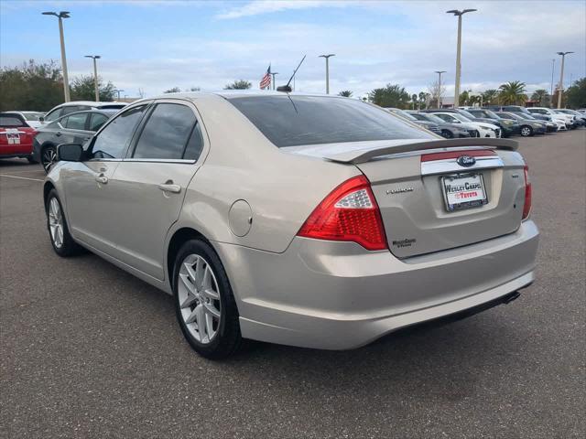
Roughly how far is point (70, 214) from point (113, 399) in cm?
271

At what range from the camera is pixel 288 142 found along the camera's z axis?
9.95ft

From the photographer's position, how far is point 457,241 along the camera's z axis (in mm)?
2789

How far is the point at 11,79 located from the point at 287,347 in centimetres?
5128

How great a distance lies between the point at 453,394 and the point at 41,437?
2.04 m

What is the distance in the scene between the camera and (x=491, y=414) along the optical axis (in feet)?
8.72

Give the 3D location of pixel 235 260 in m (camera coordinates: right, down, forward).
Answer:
(-0.30, 0.21, 2.82)

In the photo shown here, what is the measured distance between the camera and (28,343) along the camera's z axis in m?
3.52

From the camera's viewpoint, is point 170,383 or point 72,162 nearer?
point 170,383

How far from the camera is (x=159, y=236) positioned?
138 inches

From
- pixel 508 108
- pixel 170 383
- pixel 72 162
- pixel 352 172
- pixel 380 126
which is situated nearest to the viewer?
pixel 352 172

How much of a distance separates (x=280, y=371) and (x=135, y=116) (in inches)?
92.0

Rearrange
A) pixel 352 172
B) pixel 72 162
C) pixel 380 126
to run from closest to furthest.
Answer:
pixel 352 172 → pixel 380 126 → pixel 72 162

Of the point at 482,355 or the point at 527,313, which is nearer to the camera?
the point at 482,355

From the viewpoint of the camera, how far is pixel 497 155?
3.05 metres

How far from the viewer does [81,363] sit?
127 inches

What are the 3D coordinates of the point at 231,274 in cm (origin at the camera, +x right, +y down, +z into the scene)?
(-33, 29, 286)

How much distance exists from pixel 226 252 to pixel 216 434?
2.94 ft

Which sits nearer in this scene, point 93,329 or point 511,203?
point 511,203

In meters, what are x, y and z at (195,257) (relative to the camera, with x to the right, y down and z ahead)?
(-0.58, 0.23, 3.21)

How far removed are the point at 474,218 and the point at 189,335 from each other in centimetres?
181

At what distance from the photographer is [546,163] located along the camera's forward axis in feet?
52.5

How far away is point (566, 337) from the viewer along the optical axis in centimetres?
354
